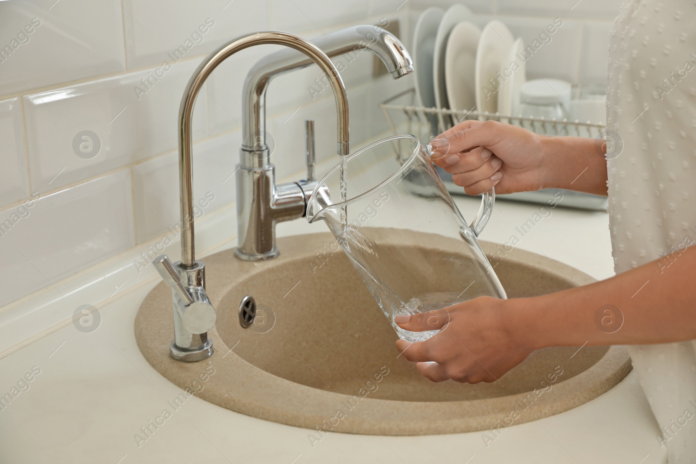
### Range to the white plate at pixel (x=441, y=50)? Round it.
Approximately 144 centimeters

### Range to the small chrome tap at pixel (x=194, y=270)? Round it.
Approximately 96 centimeters

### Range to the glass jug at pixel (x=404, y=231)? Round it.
Approximately 98 centimeters

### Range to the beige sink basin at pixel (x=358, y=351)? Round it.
Approximately 123 centimeters

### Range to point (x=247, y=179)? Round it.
Approximately 114 centimeters

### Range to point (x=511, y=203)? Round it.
Approximately 142 centimeters

